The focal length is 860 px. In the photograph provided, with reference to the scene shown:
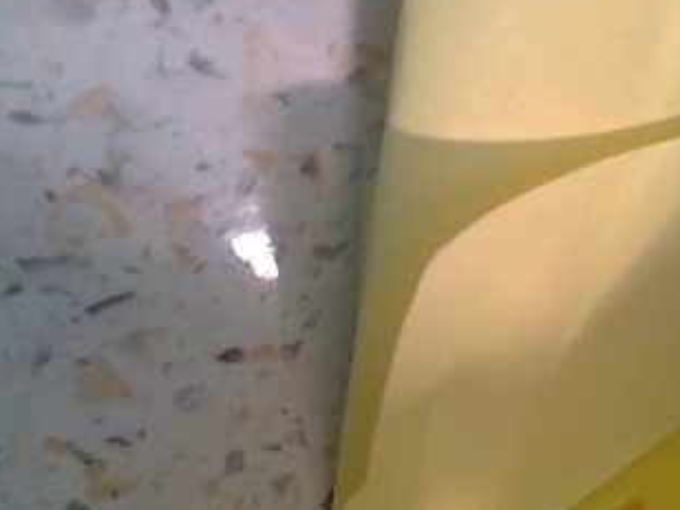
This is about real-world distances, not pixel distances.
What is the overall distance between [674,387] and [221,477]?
0.172ft

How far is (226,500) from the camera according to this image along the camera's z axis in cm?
7.4

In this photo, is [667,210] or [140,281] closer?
[140,281]

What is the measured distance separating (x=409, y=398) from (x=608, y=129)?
0.030 metres

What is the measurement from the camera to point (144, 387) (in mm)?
67

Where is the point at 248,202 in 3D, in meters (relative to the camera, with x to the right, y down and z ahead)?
(-0.007, -0.004, 0.065)

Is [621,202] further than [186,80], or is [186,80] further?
[621,202]

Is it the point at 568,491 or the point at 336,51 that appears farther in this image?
the point at 568,491

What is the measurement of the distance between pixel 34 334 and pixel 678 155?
0.060m

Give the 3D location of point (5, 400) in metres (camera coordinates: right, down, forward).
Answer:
(-0.024, 0.010, 0.062)

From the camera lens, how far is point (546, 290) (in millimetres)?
80

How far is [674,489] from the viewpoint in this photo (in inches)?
3.57

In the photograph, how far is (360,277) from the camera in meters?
0.072

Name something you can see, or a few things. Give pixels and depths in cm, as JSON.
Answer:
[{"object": "sheet", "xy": [672, 62], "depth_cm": 7.7}]

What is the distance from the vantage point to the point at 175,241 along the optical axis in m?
0.064

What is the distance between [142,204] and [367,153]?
0.059 ft

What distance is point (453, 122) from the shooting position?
0.069m

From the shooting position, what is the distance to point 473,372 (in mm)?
80
